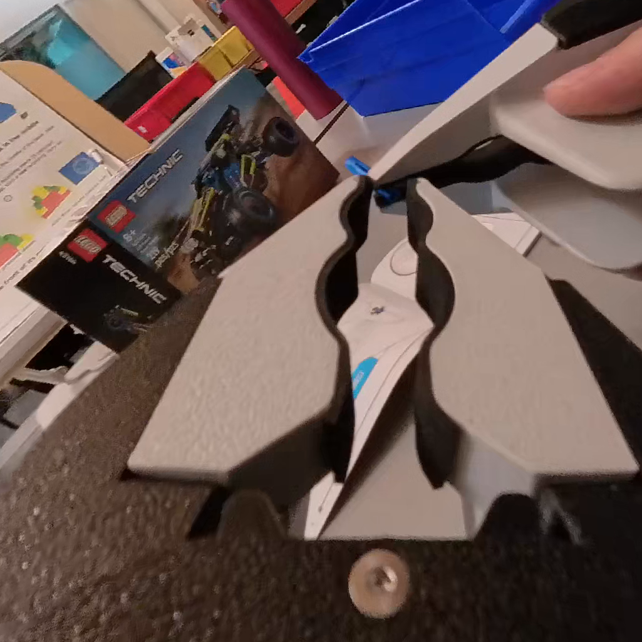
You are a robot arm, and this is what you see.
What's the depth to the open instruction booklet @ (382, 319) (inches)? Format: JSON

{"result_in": 10.9}

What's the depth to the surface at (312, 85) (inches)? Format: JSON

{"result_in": 26.9}

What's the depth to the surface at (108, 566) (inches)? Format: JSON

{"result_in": 2.5}

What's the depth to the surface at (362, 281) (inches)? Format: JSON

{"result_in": 14.0}

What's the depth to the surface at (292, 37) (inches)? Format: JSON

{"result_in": 25.7}

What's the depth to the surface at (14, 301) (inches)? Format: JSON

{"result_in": 19.2}

